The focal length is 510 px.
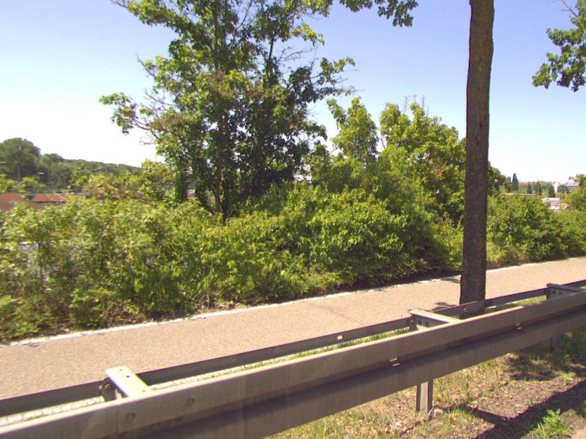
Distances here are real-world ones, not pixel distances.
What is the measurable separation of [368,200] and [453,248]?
7.44ft

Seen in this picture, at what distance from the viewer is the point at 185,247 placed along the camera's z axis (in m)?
7.27

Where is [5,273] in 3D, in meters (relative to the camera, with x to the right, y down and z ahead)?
(-2.91, 0.52, 5.42)

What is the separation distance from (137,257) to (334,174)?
6.00 metres

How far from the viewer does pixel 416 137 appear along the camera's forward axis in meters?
13.2

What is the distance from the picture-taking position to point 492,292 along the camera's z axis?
790cm

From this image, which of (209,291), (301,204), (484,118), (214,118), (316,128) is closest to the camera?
(484,118)

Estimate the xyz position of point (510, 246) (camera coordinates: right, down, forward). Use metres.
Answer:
(5.06, 0.60, 11.60)

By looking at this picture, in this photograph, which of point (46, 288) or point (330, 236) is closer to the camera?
point (46, 288)

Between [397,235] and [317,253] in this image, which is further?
[397,235]

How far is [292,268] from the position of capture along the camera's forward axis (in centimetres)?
765

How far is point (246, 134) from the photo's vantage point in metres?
10.5

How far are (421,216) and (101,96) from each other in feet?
19.4

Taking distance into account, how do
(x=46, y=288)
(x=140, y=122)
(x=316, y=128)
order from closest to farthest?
1. (x=46, y=288)
2. (x=140, y=122)
3. (x=316, y=128)

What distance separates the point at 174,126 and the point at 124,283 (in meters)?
3.22

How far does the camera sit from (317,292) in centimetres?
754

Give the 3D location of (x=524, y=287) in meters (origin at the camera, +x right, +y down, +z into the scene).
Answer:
(3.92, 1.10, 8.45)

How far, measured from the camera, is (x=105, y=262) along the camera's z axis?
23.9 feet

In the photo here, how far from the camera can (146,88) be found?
9682 mm

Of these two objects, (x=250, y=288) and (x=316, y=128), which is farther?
(x=316, y=128)

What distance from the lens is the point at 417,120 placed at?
12942 millimetres

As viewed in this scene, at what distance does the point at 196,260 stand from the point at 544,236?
997 centimetres

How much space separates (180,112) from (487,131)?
558 cm
